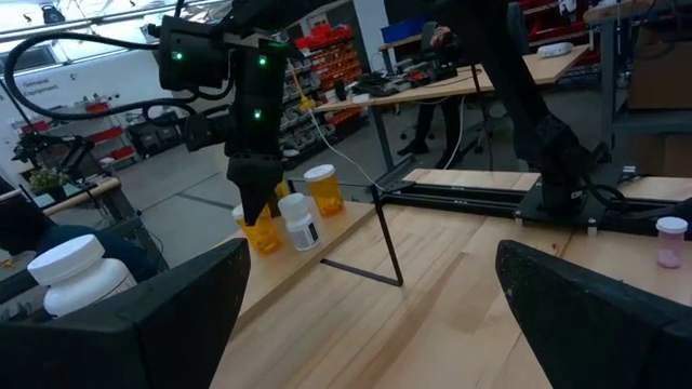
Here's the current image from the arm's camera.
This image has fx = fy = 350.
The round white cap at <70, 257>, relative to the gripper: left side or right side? left
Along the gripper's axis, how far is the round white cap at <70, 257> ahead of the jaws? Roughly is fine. approx. 17cm
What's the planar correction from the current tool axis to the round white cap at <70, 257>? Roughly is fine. 25cm left and 10cm down
